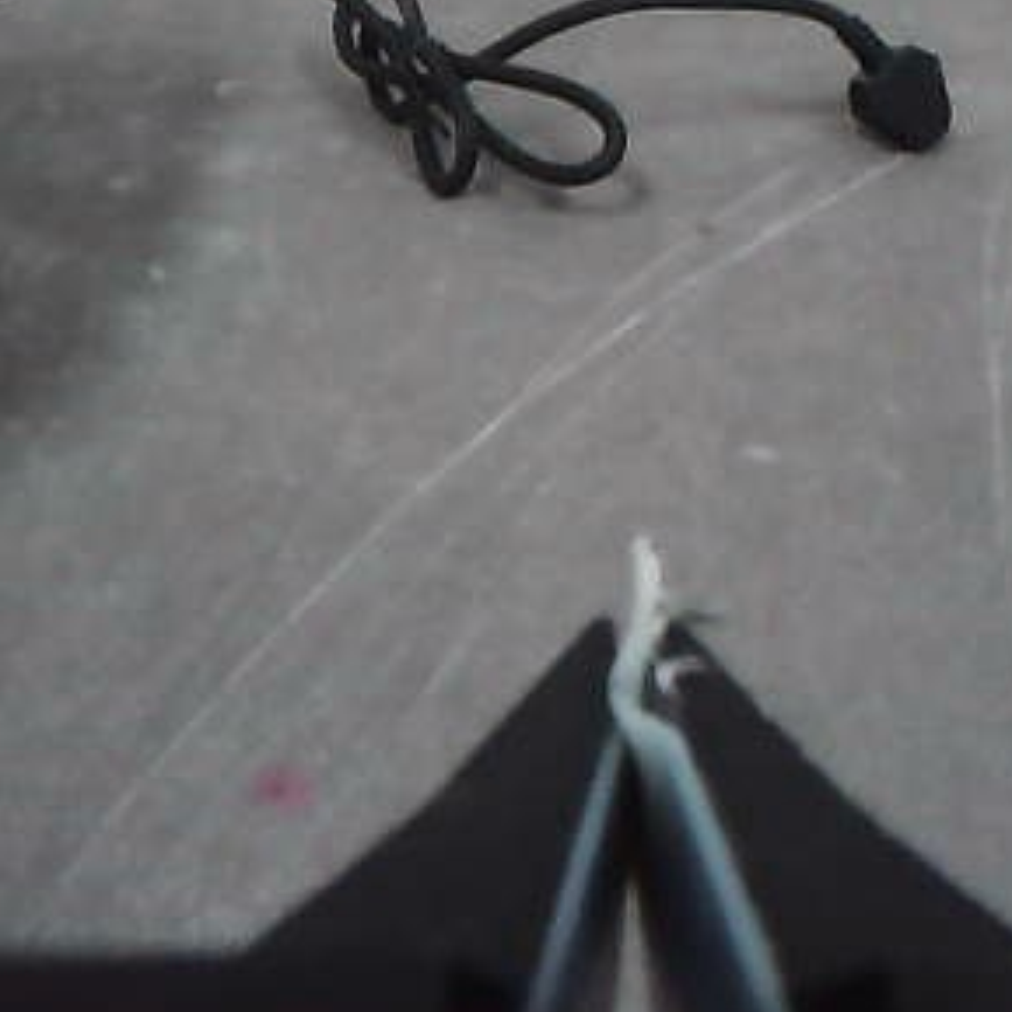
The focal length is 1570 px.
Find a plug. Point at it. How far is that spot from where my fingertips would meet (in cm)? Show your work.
Where the fingertips would meet: pixel (639, 656), depth ≈ 13.4 cm
Plug: pixel (898, 96), depth ≈ 54.8 cm
Ahead = object depth − fingertip depth = 54.8 − 13.4 = 41.4 cm
Right of the fingertips ≈ 8.9 cm
Down from the fingertips ≈ -11.5 cm
Straight-line distance = √(ahead² + right² + down²) = √(41.4² + 8.9² + (-11.5)²) = 43.9 cm
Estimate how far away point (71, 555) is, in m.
0.342
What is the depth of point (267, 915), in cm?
26.9
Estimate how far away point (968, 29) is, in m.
0.665
